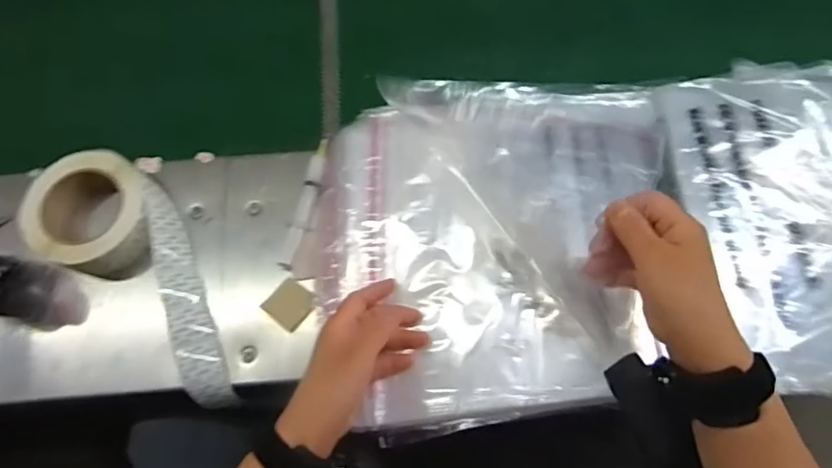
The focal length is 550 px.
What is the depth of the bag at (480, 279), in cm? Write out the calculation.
Opposite edges: (320, 179), (660, 179)
Physical size ≈ 31.4 cm
Size in pixels = 660 - 320 = 340 px
Distance from the camera = focal length × physical size / size in pixels = 550 × 31.4 / 340 = 50.8 cm
